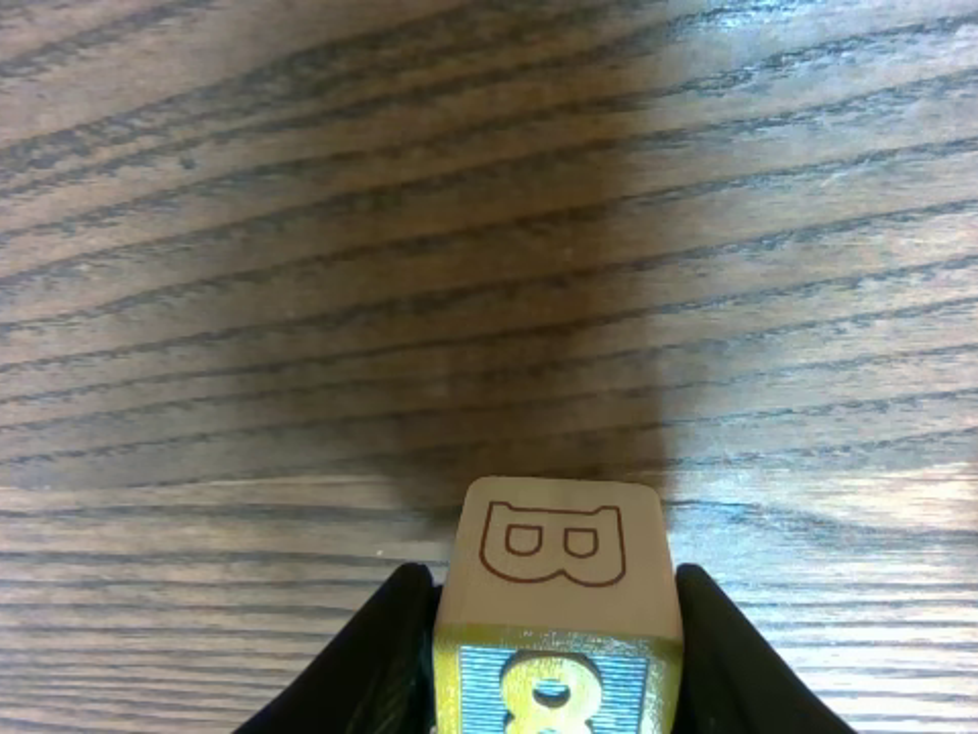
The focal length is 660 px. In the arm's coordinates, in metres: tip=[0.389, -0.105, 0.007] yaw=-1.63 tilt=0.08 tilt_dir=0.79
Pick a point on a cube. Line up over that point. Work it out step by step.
Cube: pixel (557, 641)
Where the gripper would land: (526, 602)
Error right in the picture ≈ 0.005 m
Error up in the picture ≈ 0.012 m (measured parallel to the ground, though from here the point appears below the landing spot)
Picture right, in the arm's axes = (cos(yaw), sin(yaw)) = (cos(-1.63), sin(-1.63)) = (-0.059, -0.998)
Picture up, in the arm's axes = (-sin(yaw), cos(yaw)) = (0.998, -0.059)
Move = error right × picture right + error up × picture up = 0.005 × (-0.059, -0.998) + 0.012 × (0.998, -0.059) = (0.012, -0.006) m
Goal = tip + move = (0.389, -0.105) + (0.012, -0.006) = (0.401, -0.111) m
Distance to move = √(0.012² + (-0.006)²) = 0.013 m
Lined up before moving (within 0.02 m)? 0.013 < 0.02, so yes
